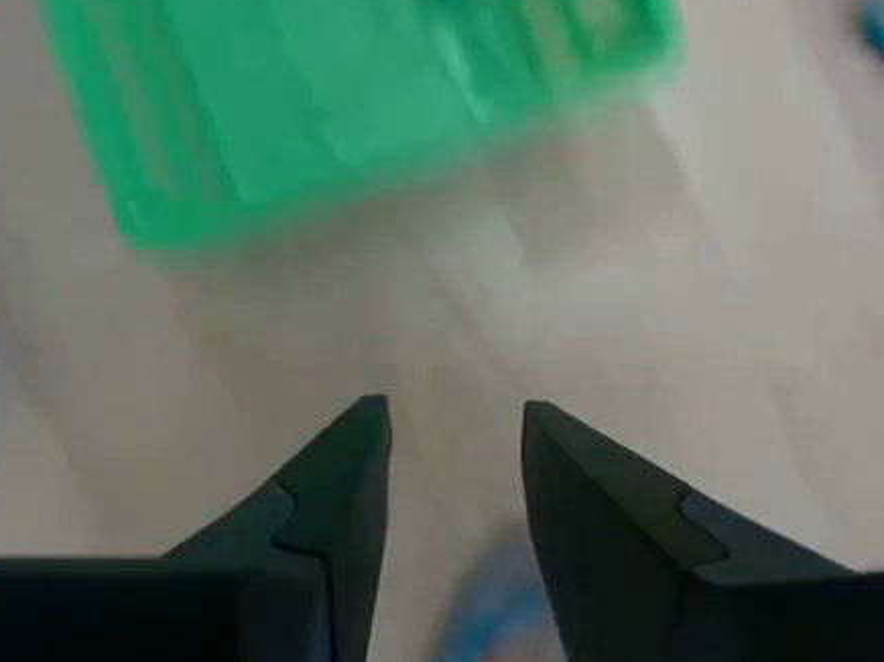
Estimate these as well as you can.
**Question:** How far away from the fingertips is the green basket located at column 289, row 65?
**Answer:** 118 mm

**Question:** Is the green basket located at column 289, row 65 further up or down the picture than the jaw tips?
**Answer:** up

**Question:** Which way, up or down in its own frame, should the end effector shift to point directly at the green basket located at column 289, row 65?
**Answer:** up

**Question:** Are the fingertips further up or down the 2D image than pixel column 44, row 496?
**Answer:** up

